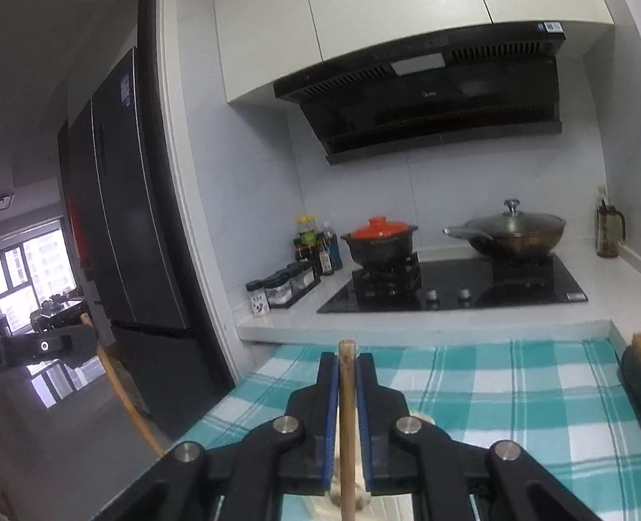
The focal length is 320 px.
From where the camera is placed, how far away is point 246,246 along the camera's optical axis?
3.377 feet

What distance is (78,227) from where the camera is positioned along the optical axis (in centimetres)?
131.7

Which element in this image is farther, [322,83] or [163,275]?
[163,275]

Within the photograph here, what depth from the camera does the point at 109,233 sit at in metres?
1.12

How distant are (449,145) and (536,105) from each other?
14.27 inches

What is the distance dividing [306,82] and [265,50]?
19.7cm

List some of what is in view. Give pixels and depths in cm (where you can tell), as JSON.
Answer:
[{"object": "cream utensil box", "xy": [389, 517], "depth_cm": 25.2}, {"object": "lighter wooden chopstick", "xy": [347, 462]}, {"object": "dark fridge", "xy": [125, 239], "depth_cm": 106.0}]

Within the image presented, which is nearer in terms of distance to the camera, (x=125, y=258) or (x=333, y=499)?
(x=333, y=499)

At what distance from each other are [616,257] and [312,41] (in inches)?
46.05

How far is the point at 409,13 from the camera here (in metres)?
0.64

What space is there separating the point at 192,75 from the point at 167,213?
442 millimetres

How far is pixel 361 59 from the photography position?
75.3 cm

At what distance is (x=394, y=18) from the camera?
2.174 ft

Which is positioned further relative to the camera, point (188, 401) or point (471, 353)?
point (188, 401)

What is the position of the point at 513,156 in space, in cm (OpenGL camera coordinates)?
(66.6, 37.4, -93.6)

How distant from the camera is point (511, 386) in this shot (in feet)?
1.56

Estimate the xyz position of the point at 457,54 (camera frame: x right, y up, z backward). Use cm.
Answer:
(36.4, 57.9, -69.5)

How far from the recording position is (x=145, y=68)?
2.442ft
